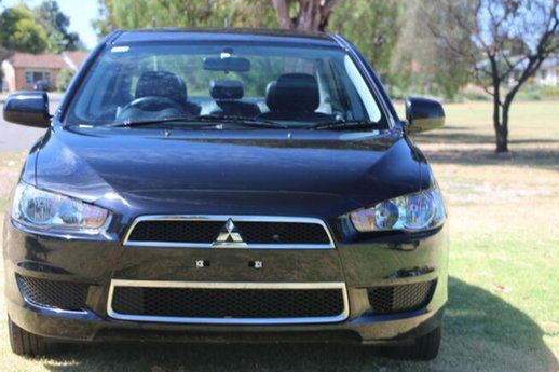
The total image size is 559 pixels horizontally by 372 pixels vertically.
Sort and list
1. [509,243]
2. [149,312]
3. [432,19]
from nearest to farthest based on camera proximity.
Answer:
[149,312] < [509,243] < [432,19]

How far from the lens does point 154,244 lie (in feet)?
12.0

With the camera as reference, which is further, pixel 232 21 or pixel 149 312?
pixel 232 21

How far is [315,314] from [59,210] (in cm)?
120

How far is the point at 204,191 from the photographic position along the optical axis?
376 centimetres

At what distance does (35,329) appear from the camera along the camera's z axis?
391 centimetres

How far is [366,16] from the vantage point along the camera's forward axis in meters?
33.9

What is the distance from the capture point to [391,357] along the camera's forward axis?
14.7ft

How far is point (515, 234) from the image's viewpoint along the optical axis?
8946mm

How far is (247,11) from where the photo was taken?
81.1ft

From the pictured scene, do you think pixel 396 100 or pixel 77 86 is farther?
pixel 396 100

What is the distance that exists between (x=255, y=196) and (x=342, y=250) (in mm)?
438

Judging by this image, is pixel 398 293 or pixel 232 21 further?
pixel 232 21

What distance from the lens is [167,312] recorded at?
376cm

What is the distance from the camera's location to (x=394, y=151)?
14.2ft

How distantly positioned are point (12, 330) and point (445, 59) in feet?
75.3

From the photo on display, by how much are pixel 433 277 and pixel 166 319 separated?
4.05ft

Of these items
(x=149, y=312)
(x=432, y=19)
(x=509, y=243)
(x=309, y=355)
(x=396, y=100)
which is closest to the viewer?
(x=149, y=312)

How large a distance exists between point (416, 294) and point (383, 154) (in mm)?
705

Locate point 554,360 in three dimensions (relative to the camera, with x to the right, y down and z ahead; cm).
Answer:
(144, 92, 463)

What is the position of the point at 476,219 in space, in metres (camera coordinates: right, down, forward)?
(2.25, 0.38, 10.04)

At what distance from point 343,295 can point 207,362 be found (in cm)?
94

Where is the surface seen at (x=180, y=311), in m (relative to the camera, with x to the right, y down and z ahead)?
(-0.43, 0.54, 3.76)
